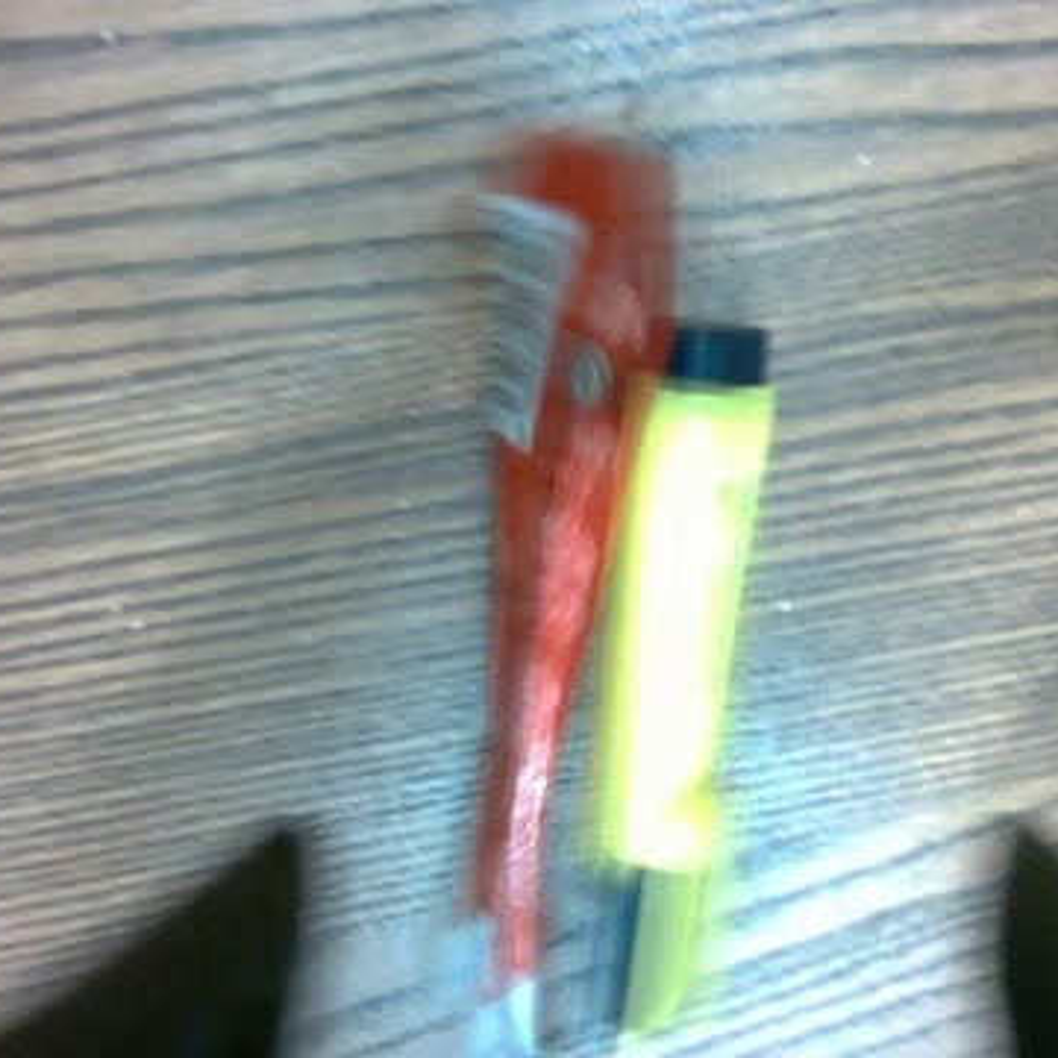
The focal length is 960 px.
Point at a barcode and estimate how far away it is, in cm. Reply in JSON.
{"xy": [533, 233], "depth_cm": 14.2}
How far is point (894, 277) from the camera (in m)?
0.15
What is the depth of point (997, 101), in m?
0.14
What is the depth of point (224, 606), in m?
0.15
